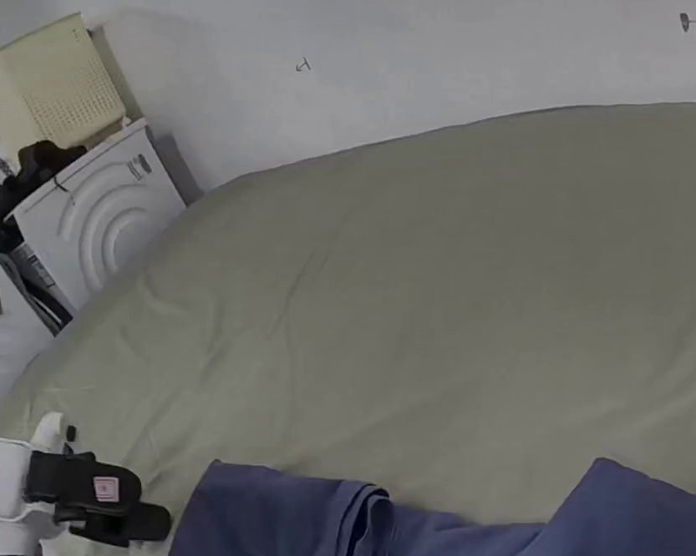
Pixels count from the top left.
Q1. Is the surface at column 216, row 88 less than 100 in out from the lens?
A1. yes

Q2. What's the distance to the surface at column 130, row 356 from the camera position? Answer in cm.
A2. approx. 74.1 cm

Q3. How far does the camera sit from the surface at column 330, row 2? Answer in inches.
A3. approx. 46.2 in

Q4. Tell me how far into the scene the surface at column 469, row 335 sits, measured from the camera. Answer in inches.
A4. approx. 16.9 in

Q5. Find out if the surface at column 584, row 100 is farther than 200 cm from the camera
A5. no

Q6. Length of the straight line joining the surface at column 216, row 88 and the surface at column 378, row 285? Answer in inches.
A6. approx. 47.9 in

